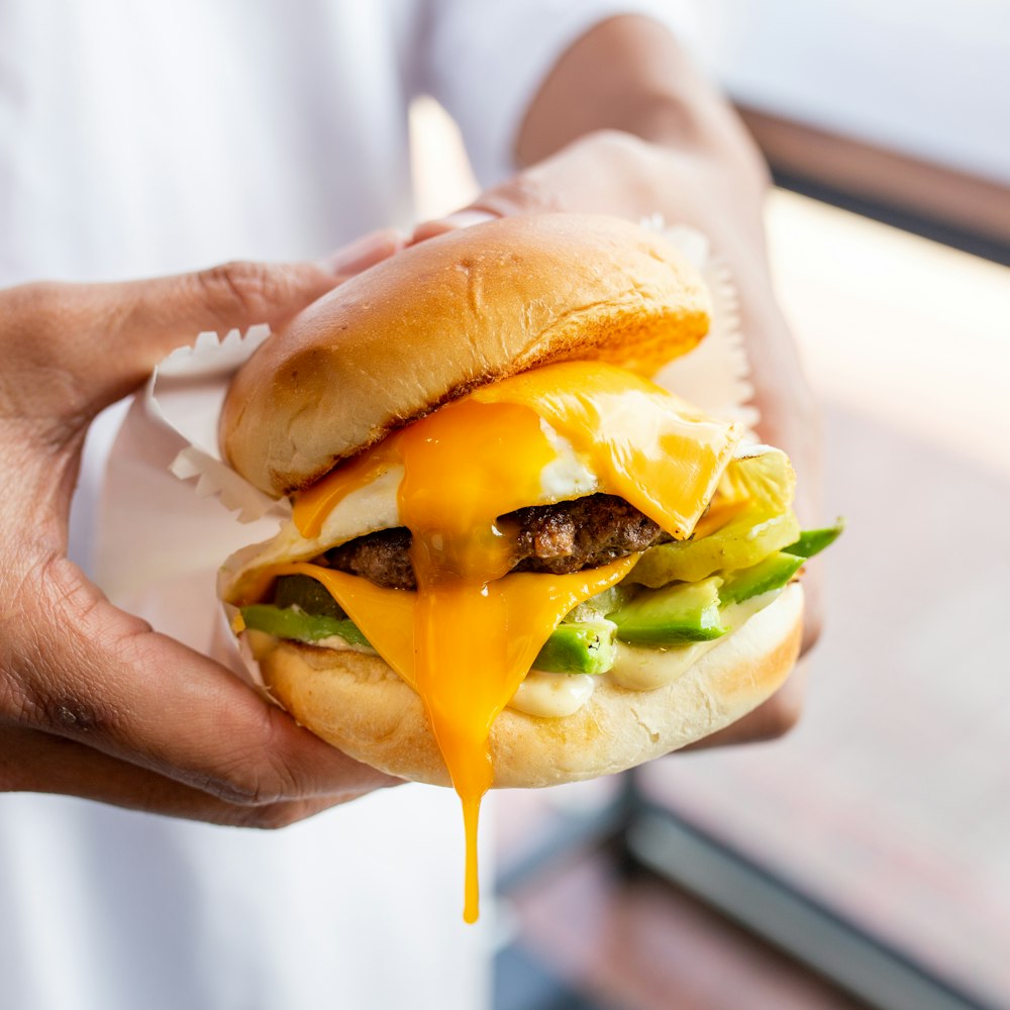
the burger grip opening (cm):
10.1
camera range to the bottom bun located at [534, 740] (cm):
33.3
